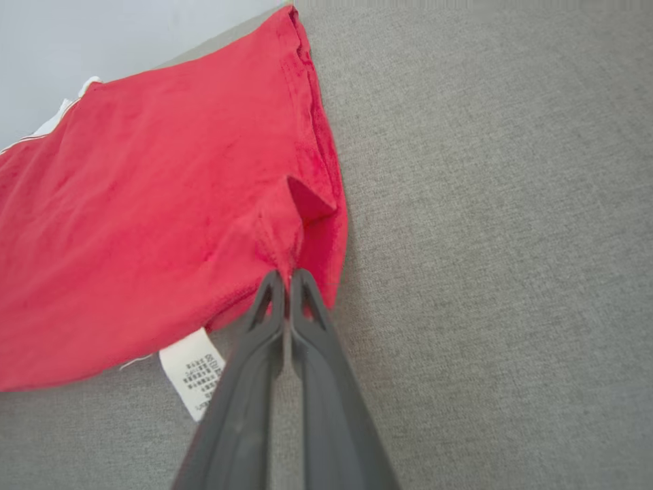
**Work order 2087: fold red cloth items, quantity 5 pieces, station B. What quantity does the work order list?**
5 pieces

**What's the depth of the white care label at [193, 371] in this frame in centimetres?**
12 centimetres.

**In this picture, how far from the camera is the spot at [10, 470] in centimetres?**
17 centimetres.

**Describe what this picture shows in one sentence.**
A grey gripper is pinching the corner of a piece of red fabric with a white tag, which lies on a grey textured surface.

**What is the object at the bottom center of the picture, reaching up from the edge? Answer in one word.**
Gripper

